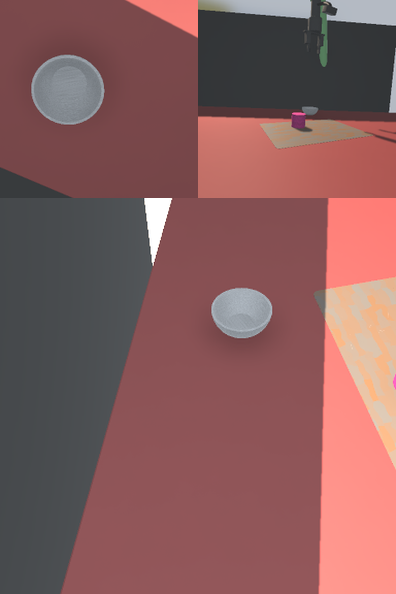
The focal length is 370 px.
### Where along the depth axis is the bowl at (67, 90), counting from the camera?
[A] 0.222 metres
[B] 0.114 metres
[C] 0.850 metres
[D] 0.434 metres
[D] 0.434 metres

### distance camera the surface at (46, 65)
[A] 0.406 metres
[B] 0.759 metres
[A] 0.406 metres

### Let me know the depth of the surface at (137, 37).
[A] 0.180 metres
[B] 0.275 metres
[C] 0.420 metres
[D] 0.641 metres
[C] 0.420 metres

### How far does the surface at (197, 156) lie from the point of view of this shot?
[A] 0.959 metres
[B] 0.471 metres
[B] 0.471 metres

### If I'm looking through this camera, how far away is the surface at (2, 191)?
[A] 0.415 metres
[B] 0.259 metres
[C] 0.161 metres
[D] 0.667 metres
[D] 0.667 metres

